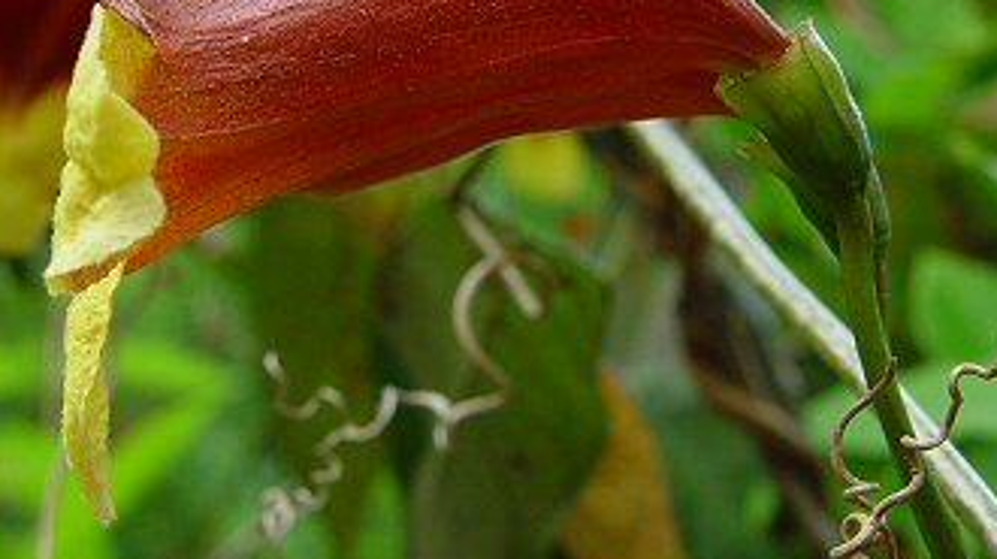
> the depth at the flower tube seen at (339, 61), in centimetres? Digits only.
18.8
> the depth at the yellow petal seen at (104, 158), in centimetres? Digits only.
17.7
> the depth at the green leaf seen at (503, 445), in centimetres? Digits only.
28.0
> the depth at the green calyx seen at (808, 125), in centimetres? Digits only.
18.9
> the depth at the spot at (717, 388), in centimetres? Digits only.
31.4
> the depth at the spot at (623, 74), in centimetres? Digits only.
19.5
